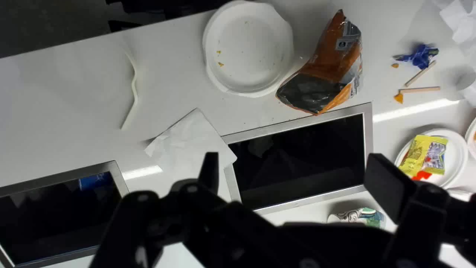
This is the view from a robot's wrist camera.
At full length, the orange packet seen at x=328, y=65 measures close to 143 mm.
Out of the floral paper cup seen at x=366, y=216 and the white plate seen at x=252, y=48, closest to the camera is the white plate.
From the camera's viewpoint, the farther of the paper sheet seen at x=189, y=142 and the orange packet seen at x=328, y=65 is the paper sheet.
